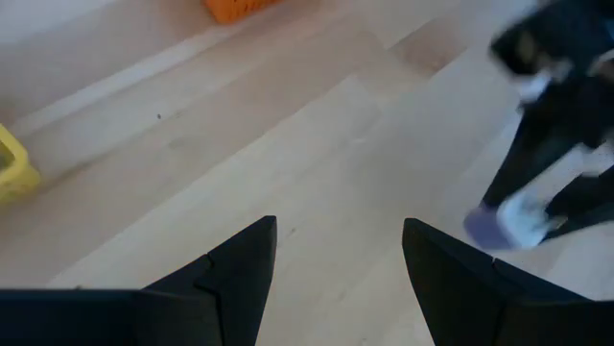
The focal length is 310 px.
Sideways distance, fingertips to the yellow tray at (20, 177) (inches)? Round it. Left: 6 in
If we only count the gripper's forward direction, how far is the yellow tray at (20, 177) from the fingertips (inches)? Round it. ~2 in
